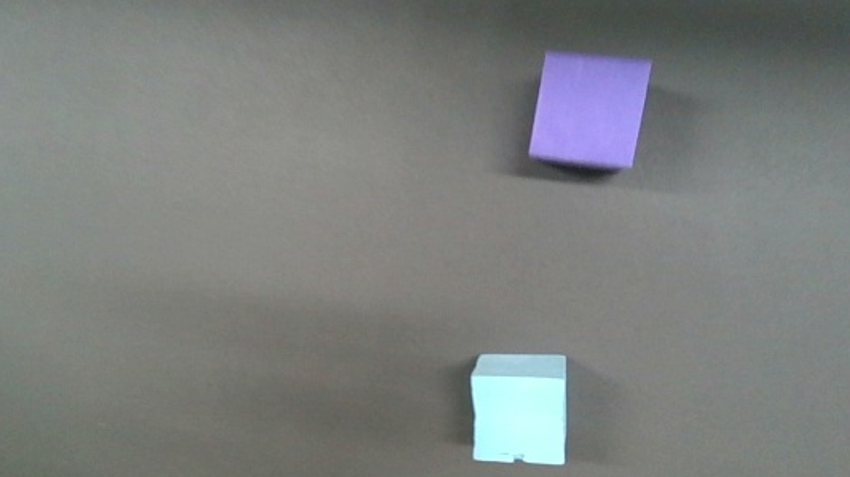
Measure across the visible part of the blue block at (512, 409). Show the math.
Real span: about 5.7 cm
Edges: (474, 409), (565, 409)
Apparent span = 565 - 474 = 91 px
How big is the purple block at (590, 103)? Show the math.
Real span: about 6.3 cm
Edges: (580, 165), (598, 57)
Apparent span = sqrt((598 - 580)^2 + (165 - 57)^2) = 109 px
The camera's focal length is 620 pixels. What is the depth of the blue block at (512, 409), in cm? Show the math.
Depth = focal length * real span / apparent span = 620 * 5.7 / 91 = 38.8 cm
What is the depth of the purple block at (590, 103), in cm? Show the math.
Depth = focal length * real span / apparent span = 620 * 6.3 / 109 = 35.8 cm
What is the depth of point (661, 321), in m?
0.431
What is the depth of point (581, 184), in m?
0.427
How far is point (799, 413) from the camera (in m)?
0.420
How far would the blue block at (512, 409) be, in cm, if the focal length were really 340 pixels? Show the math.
Depth = focal length * real span / apparent span = 340 * 5.7 / 91 = 21.3 cm
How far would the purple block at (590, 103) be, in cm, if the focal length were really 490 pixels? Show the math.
Depth = focal length * real span / apparent span = 490 * 6.3 / 109 = 28.3 cm
